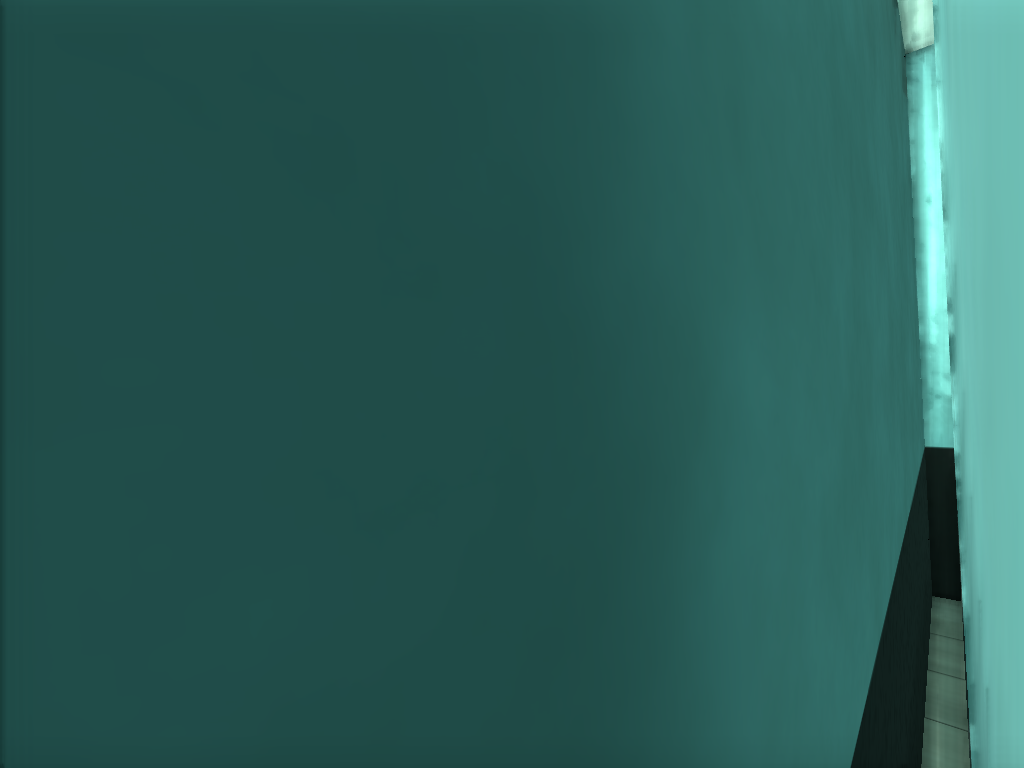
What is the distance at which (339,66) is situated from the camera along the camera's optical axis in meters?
0.107

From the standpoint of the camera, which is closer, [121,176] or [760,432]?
[121,176]

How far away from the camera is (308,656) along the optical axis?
9.7cm

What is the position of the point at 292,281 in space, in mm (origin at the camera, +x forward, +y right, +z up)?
(98, -44, 21)

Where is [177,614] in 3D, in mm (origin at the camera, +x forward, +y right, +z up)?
(81, -56, -39)

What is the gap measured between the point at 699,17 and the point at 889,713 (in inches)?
43.17

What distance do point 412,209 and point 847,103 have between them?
87.4 centimetres

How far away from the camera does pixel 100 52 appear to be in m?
0.077

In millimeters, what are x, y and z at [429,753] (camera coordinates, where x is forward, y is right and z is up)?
(118, -20, -90)

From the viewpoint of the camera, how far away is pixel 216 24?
0.089 meters

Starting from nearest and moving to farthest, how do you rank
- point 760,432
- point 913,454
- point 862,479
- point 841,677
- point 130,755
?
point 130,755
point 760,432
point 841,677
point 862,479
point 913,454

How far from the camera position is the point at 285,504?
0.312 ft

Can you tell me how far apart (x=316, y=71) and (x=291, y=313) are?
0.173ft

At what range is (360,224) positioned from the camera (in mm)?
110

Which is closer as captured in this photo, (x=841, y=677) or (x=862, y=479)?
(x=841, y=677)

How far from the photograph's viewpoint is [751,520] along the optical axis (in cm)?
31.1

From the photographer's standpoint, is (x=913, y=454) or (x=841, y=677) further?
(x=913, y=454)

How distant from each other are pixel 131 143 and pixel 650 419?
189 millimetres

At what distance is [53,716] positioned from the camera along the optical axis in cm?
7.0

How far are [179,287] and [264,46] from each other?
0.170 feet

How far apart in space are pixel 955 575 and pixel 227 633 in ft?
10.081

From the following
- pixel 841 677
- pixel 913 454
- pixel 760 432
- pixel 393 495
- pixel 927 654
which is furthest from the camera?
pixel 927 654

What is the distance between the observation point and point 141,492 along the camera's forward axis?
3.09 inches
